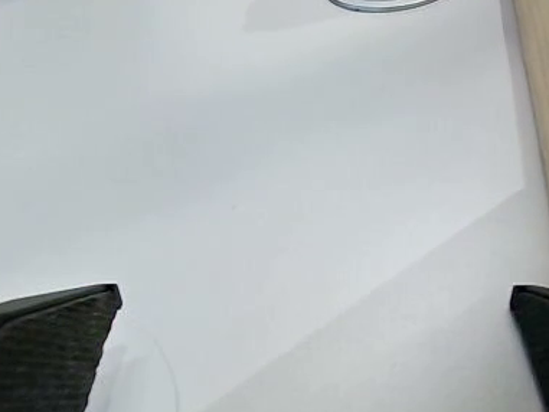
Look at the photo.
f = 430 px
farther item, the spot at pixel (352, 9) vs the spot at pixel (441, 360): The spot at pixel (352, 9)
the spot at pixel (451, 298) depth (from camera): 9.7 centimetres
the spot at pixel (528, 301) z-depth: 8.3 centimetres
depth at the spot at pixel (94, 375): 8.9 centimetres
camera range to the spot at pixel (541, 248): 10.1 centimetres
real distance the spot at pixel (398, 366) to the spot at pixel (541, 248): 4.7 centimetres
the spot at pixel (398, 366) depth from viewpoint: 8.9 centimetres
